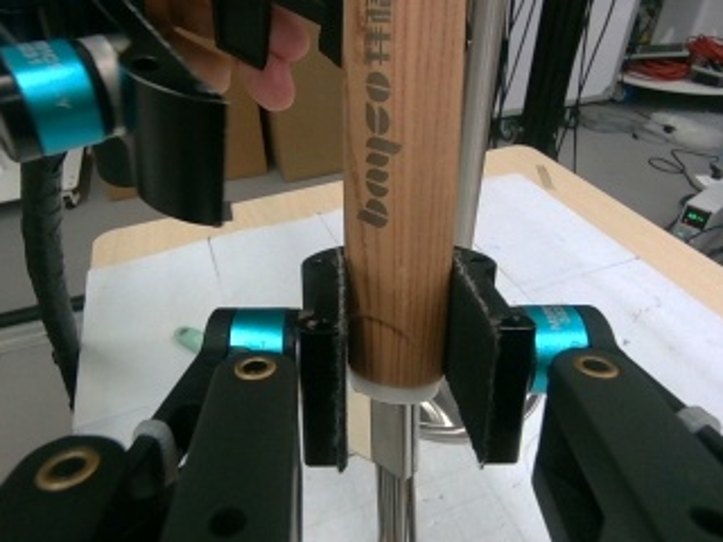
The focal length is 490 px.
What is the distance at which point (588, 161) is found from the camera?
203.1cm

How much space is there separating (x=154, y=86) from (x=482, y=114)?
186 millimetres

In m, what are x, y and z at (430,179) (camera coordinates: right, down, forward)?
(0.012, -0.016, 0.087)

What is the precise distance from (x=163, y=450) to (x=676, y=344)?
0.425 m

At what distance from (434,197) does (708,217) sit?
1.684 m

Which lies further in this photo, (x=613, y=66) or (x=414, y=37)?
(x=613, y=66)

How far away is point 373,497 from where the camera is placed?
0.296 meters

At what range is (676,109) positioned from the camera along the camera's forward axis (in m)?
2.392

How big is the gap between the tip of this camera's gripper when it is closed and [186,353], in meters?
0.320

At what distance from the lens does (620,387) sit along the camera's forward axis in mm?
65

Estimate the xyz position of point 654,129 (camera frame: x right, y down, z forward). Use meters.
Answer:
(1.306, -0.632, 2.229)

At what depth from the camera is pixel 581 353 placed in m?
0.072

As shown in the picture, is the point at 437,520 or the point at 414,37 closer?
the point at 414,37

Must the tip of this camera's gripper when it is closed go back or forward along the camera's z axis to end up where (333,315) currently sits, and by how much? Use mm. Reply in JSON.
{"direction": "back", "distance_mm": 33}

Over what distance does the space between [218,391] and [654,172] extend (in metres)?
2.231

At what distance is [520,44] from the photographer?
1.705 metres

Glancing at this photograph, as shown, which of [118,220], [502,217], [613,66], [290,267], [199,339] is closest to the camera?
[199,339]

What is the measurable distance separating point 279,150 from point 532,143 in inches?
34.44

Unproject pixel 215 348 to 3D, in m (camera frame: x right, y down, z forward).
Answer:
(-0.024, 0.013, 0.079)

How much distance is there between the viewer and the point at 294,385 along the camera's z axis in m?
0.065

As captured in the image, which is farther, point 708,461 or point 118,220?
point 118,220

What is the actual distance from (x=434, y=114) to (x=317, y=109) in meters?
1.736

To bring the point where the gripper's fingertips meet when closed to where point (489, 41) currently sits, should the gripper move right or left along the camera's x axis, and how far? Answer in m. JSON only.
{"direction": "right", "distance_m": 0.055}

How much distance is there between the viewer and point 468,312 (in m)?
0.087

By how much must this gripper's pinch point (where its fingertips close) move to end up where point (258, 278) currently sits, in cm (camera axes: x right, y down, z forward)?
(-10.2, 0.1, 35.0)

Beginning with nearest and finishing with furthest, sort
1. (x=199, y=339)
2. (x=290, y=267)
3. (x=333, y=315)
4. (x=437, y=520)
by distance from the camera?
(x=333, y=315), (x=437, y=520), (x=199, y=339), (x=290, y=267)

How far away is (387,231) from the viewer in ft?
0.285
